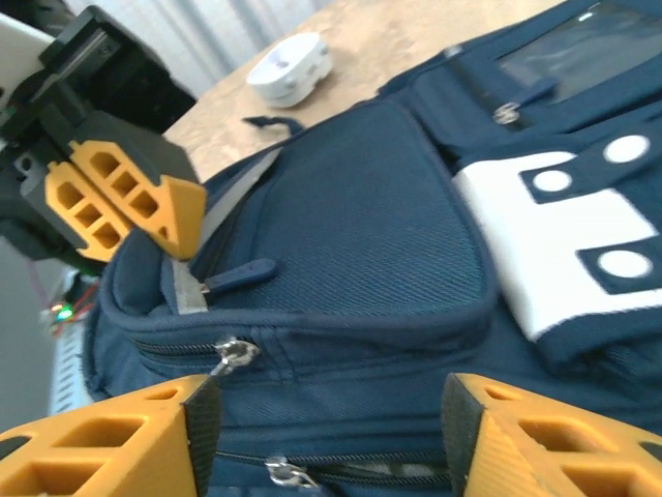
**Question:** Say whether the bag near x=580, y=64 is less than 10 cm from the pincer tips.
**Answer:** No.

**Question:** If we only count the gripper's forward direction, how far is the zip near x=306, y=471 from the fingertips?
**Answer:** 1.4 cm.

**Question:** Which way and how far, horizontally and vertically, to line the fingers up with the zip near x=306, y=471?
**Answer:** 0.8 cm left, then 4.9 cm down.

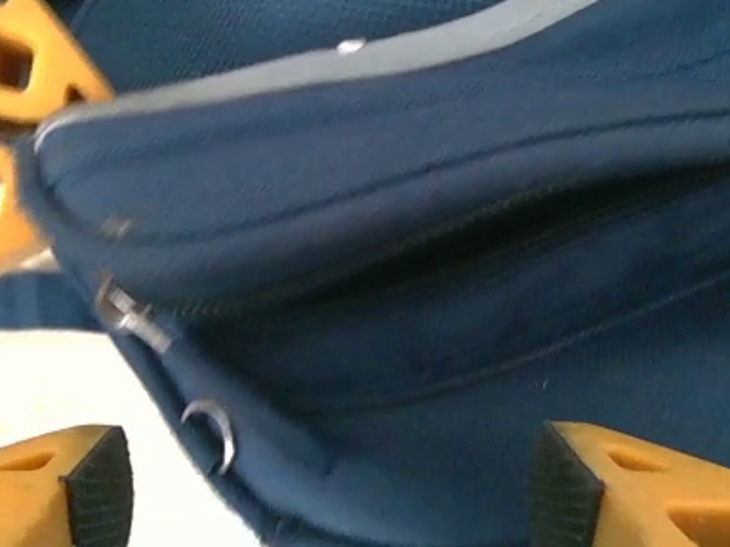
**Question:** Say whether the large navy-blue fabric backpack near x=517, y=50 is less than 20 cm from the pincer tips.
**Answer:** Yes.

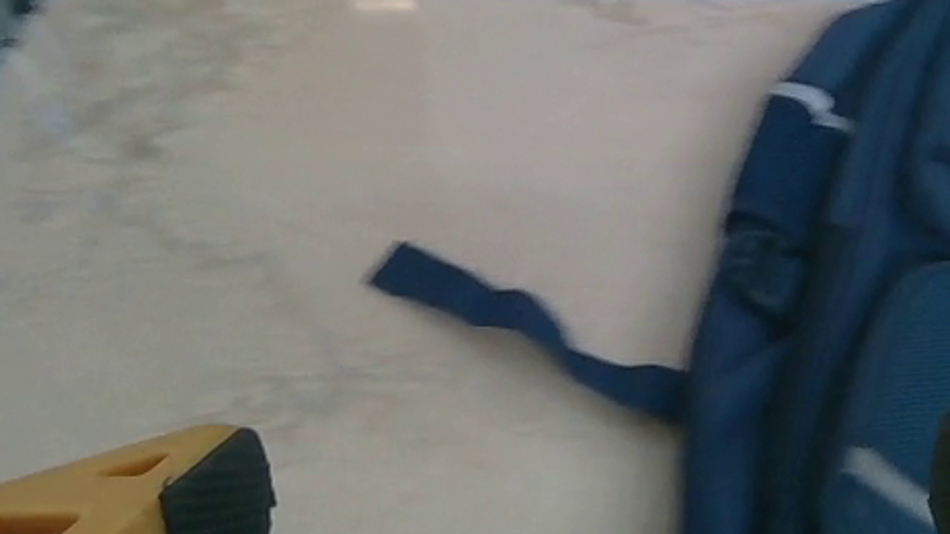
**Question:** Say whether the black buckle near x=764, y=265 is less than 33 cm from the pincer tips.
**Answer:** Yes.

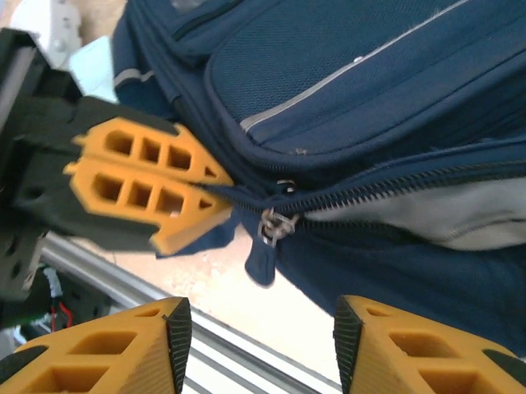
**Question:** Say whether the silver zipper slider is less than 7 cm from the pincer tips.
**Answer:** Yes.

